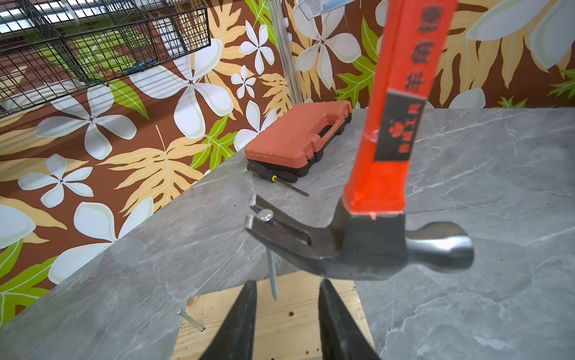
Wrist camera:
The orange tool case — how long is it in cm?
Answer:
close to 31.0 cm
For this photo, is the black screwdriver or the wooden block closer to the camera?
Answer:
Closer: the wooden block
For this image, determine the depth of the orange tool case. I need it in cm.
Answer:
The camera is 48.2 cm from the orange tool case.
